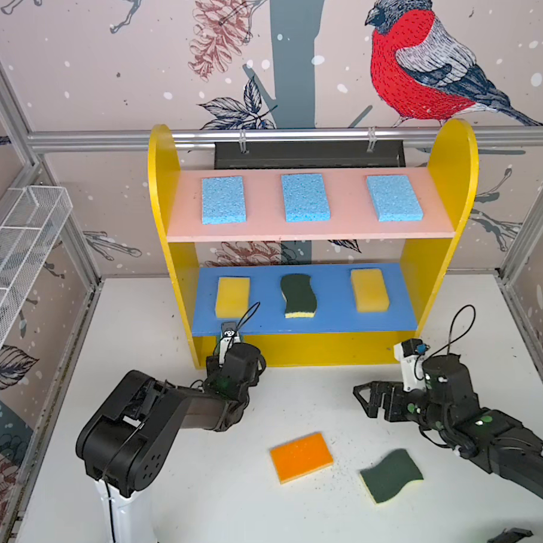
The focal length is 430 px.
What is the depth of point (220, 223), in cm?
74.8
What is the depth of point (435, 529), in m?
0.81
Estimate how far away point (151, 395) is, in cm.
57.7
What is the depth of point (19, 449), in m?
0.94
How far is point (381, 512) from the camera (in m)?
0.83
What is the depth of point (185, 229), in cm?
73.5
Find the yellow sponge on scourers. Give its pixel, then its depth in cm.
(371, 292), 97.5 cm
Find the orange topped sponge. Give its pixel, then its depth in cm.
(294, 459), 88.0 cm
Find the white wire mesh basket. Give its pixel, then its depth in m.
(24, 243), 0.869 m
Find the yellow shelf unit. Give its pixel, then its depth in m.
(280, 314), 0.954 m
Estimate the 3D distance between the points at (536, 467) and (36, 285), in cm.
84.3
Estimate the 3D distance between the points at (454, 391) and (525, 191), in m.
0.69
